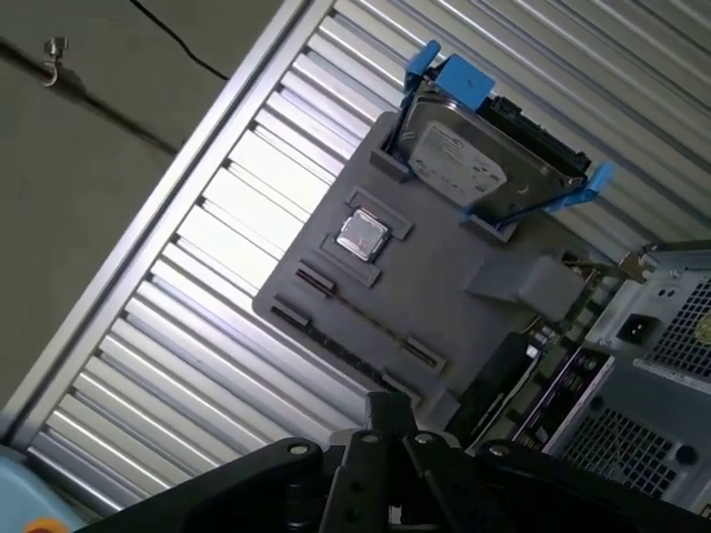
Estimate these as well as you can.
Q: how wide would u say the square processor is
Measure in inches. Leave out the unit.
A: 1.4
Q: Camera-to-square processor range? Measure in inches. Leave out the unit.
A: 14.1
